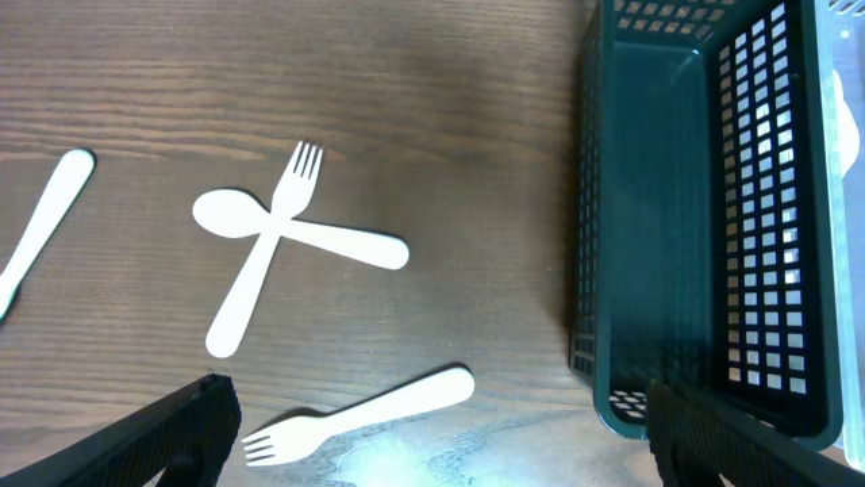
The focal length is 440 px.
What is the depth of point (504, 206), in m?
0.326
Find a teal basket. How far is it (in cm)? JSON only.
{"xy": [704, 302], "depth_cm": 31.6}
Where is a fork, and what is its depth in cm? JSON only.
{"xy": [287, 441], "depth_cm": 29.2}
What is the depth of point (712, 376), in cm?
30.6
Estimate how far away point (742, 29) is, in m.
0.311
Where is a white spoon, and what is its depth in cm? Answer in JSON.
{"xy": [230, 214], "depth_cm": 31.8}
